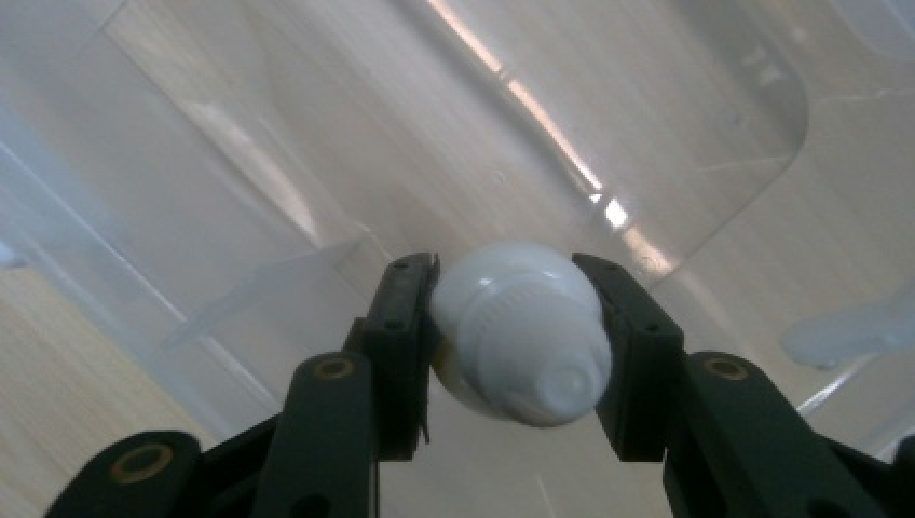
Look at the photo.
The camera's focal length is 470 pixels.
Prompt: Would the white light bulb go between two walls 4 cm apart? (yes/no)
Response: Yes.

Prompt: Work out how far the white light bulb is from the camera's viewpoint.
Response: 7.4 cm.

